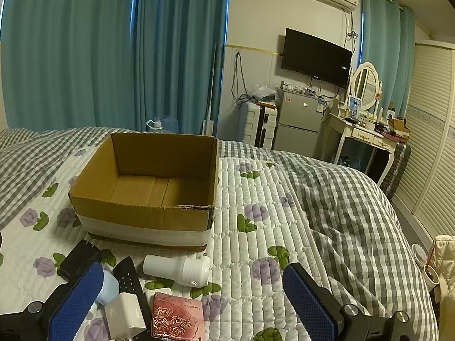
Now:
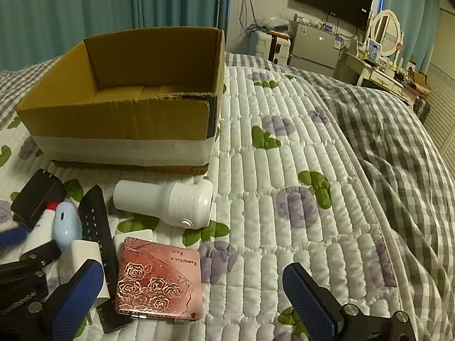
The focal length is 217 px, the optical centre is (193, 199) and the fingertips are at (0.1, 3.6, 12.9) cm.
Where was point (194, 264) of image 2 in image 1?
[198, 309]
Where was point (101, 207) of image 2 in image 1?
[133, 272]
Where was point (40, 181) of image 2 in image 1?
[83, 249]
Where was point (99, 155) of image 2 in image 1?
[131, 236]
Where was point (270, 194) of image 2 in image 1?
[248, 264]
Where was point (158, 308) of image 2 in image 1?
[178, 334]
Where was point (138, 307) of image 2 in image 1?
[166, 333]
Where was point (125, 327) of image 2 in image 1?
out of view
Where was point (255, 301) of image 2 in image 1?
[239, 329]
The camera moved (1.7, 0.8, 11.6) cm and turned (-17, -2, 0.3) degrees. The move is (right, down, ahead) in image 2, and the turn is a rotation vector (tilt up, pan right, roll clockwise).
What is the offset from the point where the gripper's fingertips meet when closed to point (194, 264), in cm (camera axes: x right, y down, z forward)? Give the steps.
In image 1: (198, 309)
Lens distortion: too large to triangulate
Depth by eye ~ 18.6 cm
Right of the camera ~ 0.1 cm
Down from the camera ~ 5.8 cm
From the fingertips = (right, down, depth) - fingertips = (0.1, 5.8, 18.6) - (0.1, 3.6, 12.9) = (0.0, 2.2, 5.7) cm
If I closed now, would that point be between the fingertips? no
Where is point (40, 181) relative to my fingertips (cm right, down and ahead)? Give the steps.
In image 1: (83, 249)
Lens distortion: too large to triangulate
Depth by eye ~ 20.8 cm
Right of the camera ~ -18.1 cm
Down from the camera ~ -2.1 cm
From the fingertips = (right, down, depth) - fingertips = (-18.1, -2.1, 20.8) - (0.1, 3.6, 12.9) = (-18.2, -5.7, 7.9) cm
If I closed now, would that point be between the fingertips? no
